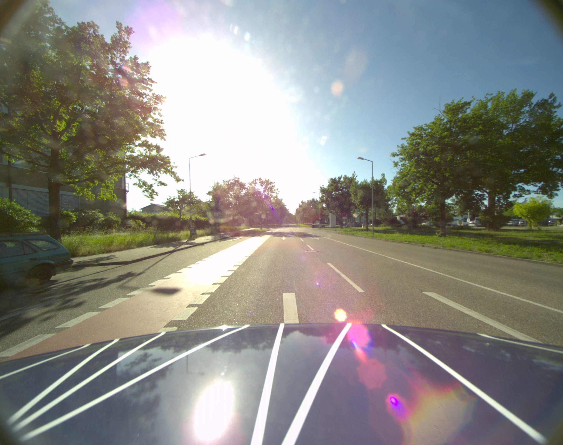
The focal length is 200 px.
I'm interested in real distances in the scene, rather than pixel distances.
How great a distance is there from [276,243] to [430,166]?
469 inches

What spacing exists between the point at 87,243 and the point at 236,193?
35311mm

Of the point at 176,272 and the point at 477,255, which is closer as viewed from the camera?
the point at 176,272

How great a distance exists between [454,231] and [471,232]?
93.6 inches

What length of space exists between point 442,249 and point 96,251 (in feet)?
64.4

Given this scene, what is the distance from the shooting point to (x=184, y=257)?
10.7 meters

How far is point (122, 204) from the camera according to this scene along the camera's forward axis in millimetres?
24783

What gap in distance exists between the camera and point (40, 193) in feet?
54.0

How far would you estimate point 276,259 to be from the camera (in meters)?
9.05

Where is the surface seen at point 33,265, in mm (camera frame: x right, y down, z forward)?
(-6719, 1107, 5342)

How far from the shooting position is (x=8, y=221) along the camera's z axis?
10182 millimetres

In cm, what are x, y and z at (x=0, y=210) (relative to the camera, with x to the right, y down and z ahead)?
(-1439, -73, 1009)

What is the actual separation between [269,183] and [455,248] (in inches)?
1216

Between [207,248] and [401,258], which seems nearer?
[401,258]

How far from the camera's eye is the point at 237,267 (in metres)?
7.65

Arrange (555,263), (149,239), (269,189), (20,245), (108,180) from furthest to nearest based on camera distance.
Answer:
(269,189) > (149,239) > (108,180) > (555,263) > (20,245)

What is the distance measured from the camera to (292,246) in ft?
45.1

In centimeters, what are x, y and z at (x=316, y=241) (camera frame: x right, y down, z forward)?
(294, 145, 1725)

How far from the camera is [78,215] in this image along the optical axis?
54.6 ft

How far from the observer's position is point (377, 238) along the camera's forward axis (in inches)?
758

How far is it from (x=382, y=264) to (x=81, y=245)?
14.1m

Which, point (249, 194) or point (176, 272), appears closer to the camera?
point (176, 272)

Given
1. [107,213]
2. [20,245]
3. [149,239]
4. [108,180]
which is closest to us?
[20,245]
